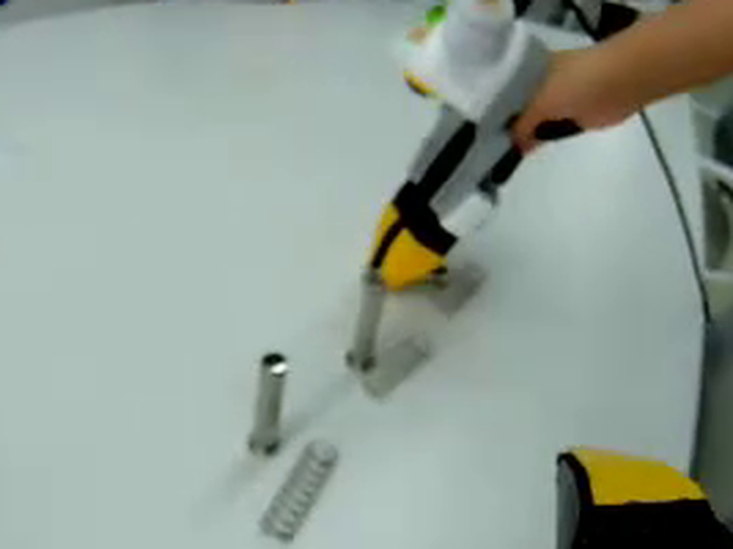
The distance between the lens and the spot at pixel (572, 492) is 10.3 cm.
Between the spot at pixel (256, 157) and the spot at pixel (613, 12), the nearer to the camera turns out to be the spot at pixel (256, 157).
Going straight from the spot at pixel (256, 157) to the spot at pixel (15, 124) covers 27.5 cm.
